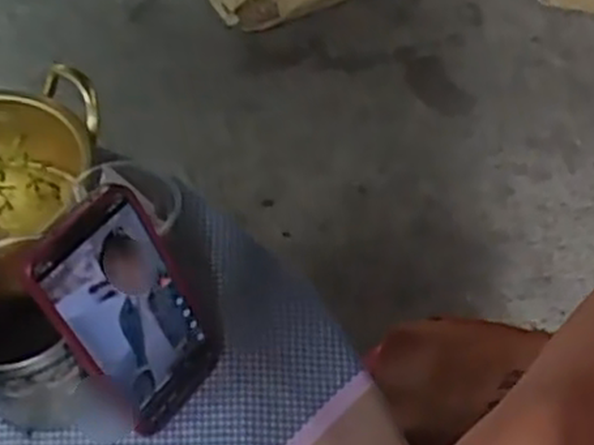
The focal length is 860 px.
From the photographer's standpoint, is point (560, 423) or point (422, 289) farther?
point (422, 289)

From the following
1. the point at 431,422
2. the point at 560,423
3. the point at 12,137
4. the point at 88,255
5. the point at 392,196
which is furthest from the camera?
the point at 392,196

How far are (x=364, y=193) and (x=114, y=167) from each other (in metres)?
1.191

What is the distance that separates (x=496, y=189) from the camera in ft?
5.783

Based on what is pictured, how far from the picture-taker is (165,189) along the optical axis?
2.096 feet

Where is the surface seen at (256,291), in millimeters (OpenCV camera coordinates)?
(-29, 51, 640)

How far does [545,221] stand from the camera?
65.17 inches

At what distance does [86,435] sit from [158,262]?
0.125 m

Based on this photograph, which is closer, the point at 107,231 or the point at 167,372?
the point at 107,231

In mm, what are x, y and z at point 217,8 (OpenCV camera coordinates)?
(-198, -537, 2187)

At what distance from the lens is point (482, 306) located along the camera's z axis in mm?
1558

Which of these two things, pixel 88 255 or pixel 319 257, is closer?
pixel 88 255

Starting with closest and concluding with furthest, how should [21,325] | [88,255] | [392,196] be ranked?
[88,255] < [21,325] < [392,196]

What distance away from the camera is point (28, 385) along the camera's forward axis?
52.6cm

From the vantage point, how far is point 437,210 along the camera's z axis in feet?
5.694

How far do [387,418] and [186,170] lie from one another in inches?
46.92

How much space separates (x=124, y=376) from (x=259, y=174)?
4.089 ft

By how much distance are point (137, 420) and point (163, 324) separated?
0.217 ft

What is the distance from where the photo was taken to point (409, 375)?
101.8cm

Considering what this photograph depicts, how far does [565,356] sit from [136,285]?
0.270m

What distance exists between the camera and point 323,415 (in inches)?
21.99

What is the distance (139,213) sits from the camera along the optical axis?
51.2 centimetres

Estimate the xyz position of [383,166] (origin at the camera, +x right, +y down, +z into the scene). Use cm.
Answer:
(18.4, -12.0, 183.3)
